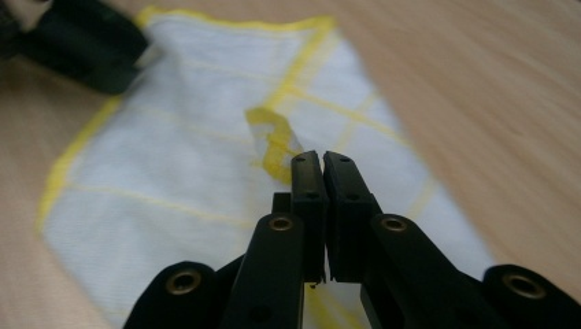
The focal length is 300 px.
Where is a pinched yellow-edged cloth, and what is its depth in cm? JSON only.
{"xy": [255, 92], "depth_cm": 17.8}
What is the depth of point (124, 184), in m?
0.142
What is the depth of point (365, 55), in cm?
20.5
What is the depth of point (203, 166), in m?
0.151
